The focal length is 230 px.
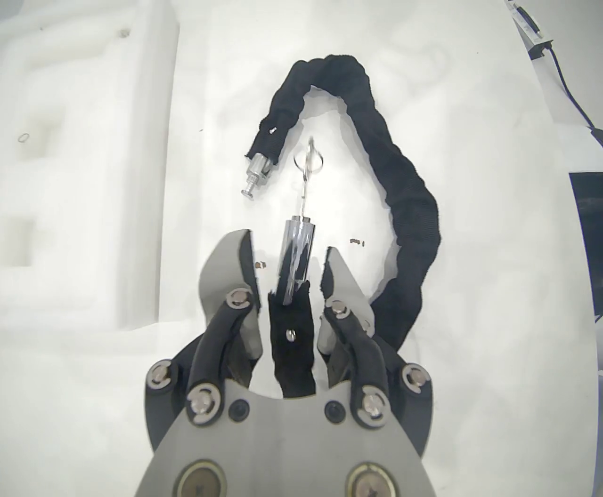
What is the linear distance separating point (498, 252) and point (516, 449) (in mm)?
162

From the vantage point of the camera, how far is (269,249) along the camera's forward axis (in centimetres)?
18.6

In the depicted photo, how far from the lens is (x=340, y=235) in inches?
7.31

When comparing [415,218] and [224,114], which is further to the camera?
[224,114]

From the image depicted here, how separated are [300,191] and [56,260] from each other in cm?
19.2

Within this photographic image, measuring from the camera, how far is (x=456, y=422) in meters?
0.164

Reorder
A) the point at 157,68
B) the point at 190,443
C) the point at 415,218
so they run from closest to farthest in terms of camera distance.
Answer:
1. the point at 190,443
2. the point at 415,218
3. the point at 157,68

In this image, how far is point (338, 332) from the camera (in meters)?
0.080

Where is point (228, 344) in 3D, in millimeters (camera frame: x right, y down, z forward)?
(-20, 31, 74)

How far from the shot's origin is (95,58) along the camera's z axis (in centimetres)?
18.0

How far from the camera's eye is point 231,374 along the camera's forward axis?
0.072 meters

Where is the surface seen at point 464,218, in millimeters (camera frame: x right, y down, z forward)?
(147, -29, 183)

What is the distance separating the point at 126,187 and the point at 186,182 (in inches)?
1.91

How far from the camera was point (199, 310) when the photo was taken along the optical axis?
18.2 cm

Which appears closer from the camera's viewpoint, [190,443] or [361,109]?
[190,443]

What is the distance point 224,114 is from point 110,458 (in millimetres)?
315

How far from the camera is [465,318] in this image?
174mm

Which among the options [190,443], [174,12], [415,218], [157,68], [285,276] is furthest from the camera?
[174,12]

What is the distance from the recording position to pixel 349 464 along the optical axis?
49mm

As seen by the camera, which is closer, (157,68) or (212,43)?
(157,68)

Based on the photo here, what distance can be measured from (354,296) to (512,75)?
28.8 cm

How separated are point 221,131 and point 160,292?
15.2cm

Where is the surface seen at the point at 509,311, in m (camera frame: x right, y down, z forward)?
(0.181, 0.048, 0.173)
